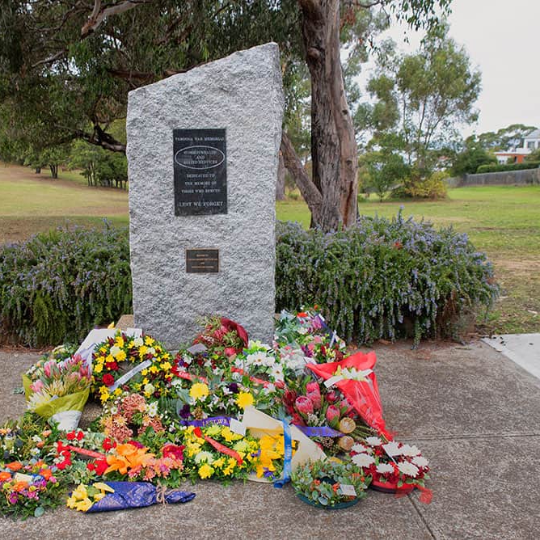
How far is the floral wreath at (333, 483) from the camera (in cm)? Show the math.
Edge pixels: (290, 483), (367, 483)
True size ≈ 37.2 cm
Size in the image = 367 − 290 = 77 px
Focal length ≈ 560 px
Depth = focal length × true size / size in the image = 560 × 37.2 / 77 = 270.5 cm
